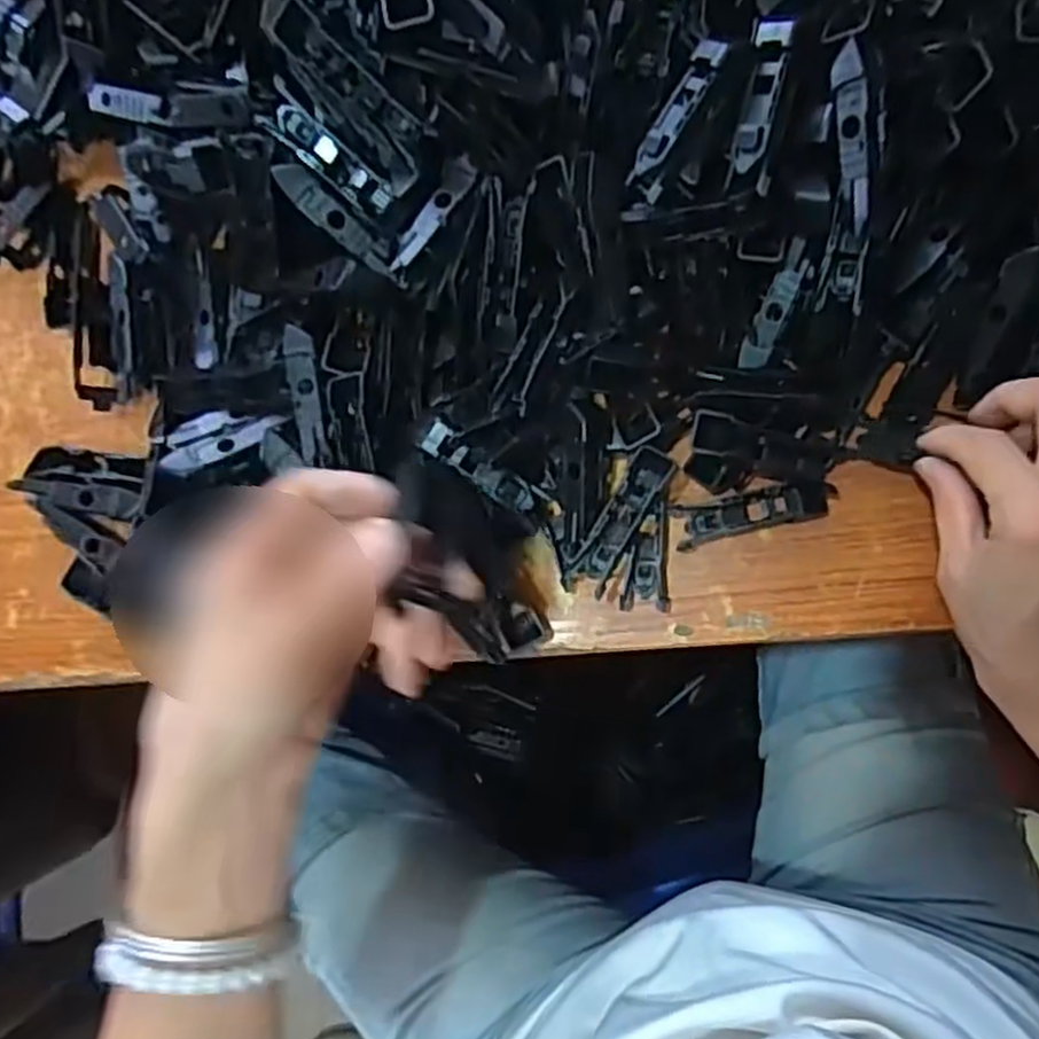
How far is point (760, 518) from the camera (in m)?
0.370
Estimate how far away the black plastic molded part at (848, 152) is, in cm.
30.9
